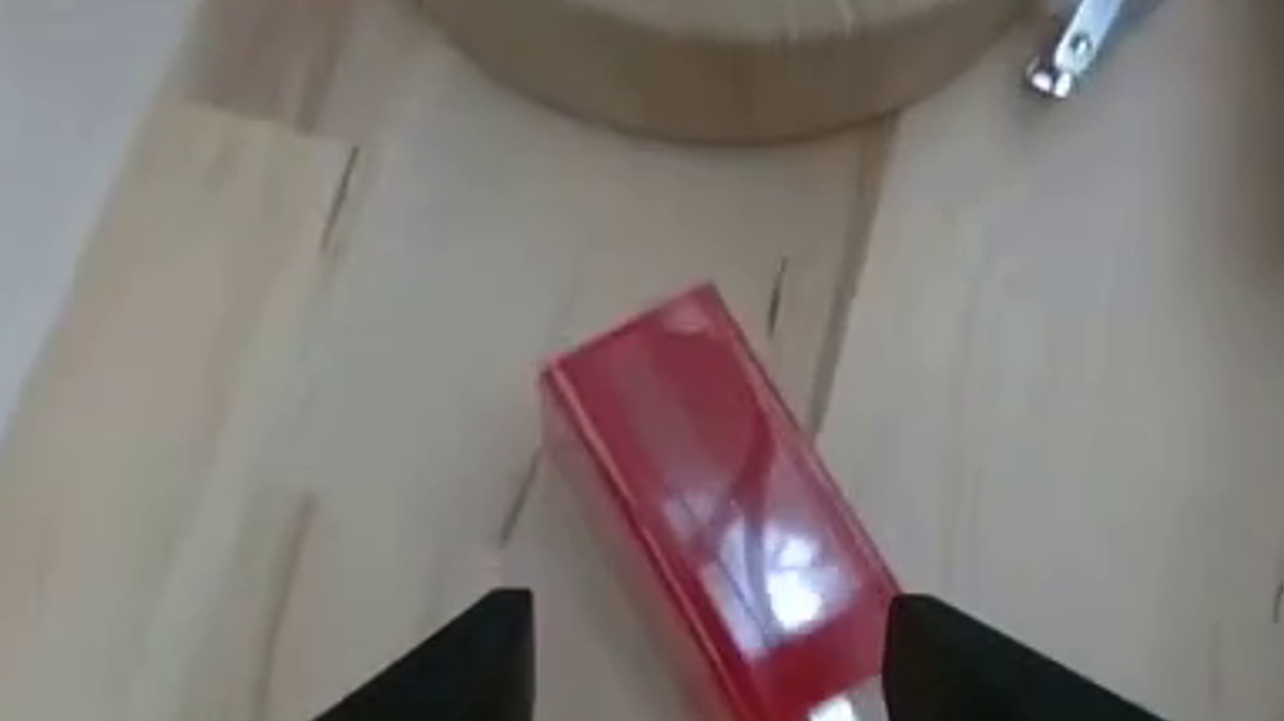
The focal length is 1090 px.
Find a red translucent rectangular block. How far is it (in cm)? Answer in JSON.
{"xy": [682, 447], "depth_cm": 14.1}
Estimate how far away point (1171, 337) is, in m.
0.198
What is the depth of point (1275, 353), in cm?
19.8
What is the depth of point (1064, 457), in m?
0.192
